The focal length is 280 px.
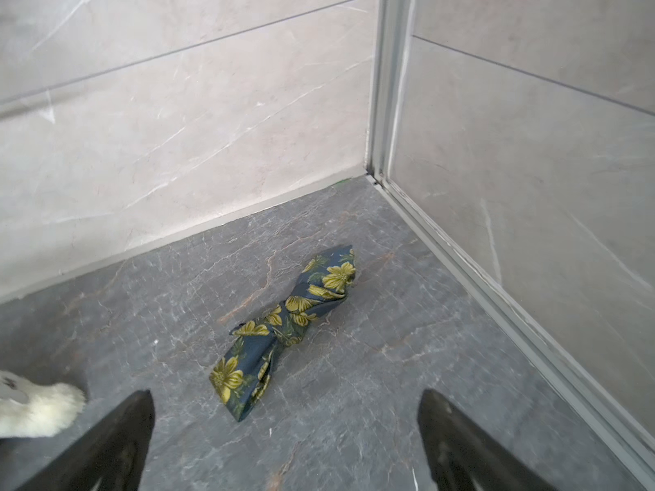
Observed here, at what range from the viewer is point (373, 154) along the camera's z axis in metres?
0.505

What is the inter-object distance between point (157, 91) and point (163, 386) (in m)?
0.326

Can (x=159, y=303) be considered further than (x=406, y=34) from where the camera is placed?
No

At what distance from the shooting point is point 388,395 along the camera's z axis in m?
0.268

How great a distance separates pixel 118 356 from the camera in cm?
29.0

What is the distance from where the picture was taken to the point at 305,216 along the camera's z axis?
0.421 meters

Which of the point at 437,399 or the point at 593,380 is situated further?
the point at 593,380

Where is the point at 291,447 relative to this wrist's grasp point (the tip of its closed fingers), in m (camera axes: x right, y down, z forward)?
(-0.021, 0.116, 0.148)

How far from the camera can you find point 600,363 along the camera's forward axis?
0.299m

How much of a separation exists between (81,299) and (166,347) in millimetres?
162

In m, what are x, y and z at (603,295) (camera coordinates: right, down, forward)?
(0.256, 0.044, 0.299)

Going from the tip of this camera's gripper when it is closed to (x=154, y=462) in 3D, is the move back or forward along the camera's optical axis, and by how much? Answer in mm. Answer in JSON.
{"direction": "back", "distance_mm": 19}

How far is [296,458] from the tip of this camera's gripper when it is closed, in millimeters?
189

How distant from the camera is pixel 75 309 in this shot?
327 mm

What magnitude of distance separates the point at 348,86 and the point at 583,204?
31.2 cm

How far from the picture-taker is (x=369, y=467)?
0.235 meters

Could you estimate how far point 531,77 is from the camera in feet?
0.964

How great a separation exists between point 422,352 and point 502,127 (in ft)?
0.805

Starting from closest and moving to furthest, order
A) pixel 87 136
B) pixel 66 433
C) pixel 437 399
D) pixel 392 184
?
pixel 437 399 < pixel 66 433 < pixel 87 136 < pixel 392 184

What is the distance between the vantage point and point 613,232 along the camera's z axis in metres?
0.281

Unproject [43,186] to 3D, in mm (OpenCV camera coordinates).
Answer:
(-383, -74, 321)

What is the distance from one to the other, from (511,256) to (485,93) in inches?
7.10

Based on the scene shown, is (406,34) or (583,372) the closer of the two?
(583,372)

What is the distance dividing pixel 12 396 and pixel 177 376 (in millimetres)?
142

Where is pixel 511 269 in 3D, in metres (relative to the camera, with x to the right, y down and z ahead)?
(0.218, 0.027, 0.368)

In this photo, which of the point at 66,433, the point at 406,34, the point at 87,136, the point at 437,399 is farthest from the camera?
the point at 406,34

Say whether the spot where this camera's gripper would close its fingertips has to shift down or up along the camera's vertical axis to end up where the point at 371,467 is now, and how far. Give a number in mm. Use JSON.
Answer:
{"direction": "down", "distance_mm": 121}
